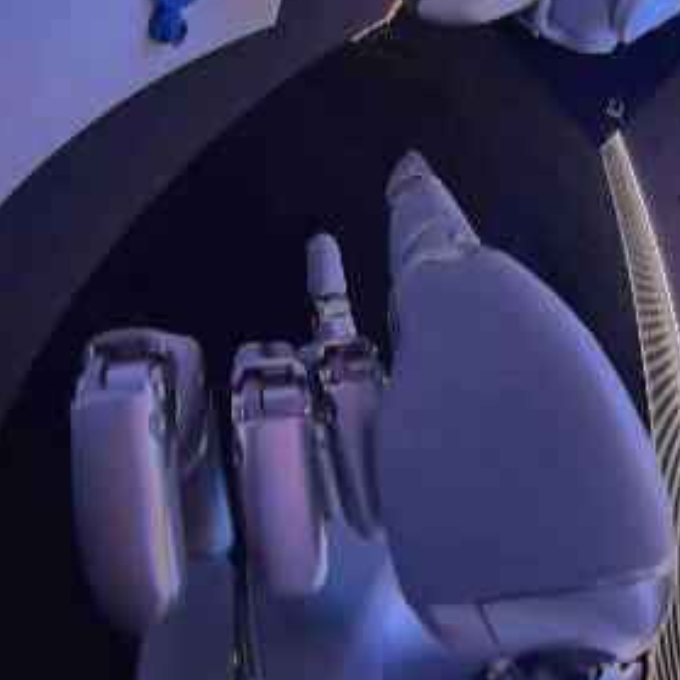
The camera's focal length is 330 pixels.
The spot at 293,6 is it farther from camera than the spot at 669,115?
1: Yes
2: No
2
what depth is the spot at 661,142 at
1: 1335.6 cm
2: 129.2 cm
3: 613.1 cm
4: 281.5 cm
2
Please report the distance between the lens and the spot at 554,215.
1: 120.2 cm
2: 82.8 cm
3: 174.3 cm
1
